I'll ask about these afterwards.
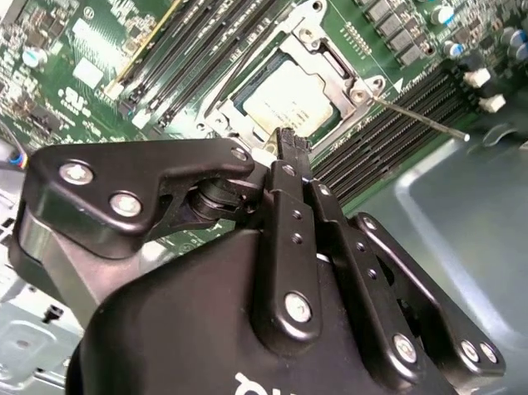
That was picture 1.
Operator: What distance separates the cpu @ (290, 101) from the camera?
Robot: That's 19.0 centimetres.
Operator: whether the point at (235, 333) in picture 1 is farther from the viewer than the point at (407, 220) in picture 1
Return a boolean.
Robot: False
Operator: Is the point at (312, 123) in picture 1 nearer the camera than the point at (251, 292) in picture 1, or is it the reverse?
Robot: Should be the point at (251, 292) in picture 1.
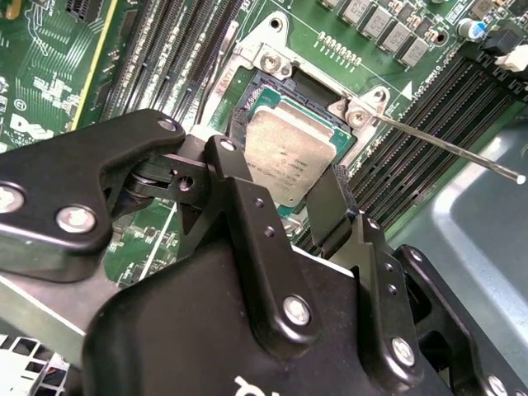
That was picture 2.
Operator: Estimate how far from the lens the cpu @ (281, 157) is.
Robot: It's 15.0 centimetres away.
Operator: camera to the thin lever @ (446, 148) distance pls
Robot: Around 10.8 centimetres.
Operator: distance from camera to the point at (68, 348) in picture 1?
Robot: I'd estimate 18.9 centimetres.
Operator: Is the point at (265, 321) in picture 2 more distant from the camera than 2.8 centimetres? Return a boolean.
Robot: True
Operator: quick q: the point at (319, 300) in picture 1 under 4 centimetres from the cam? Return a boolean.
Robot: False
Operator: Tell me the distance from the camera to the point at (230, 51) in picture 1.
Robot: It's 18.0 centimetres away.
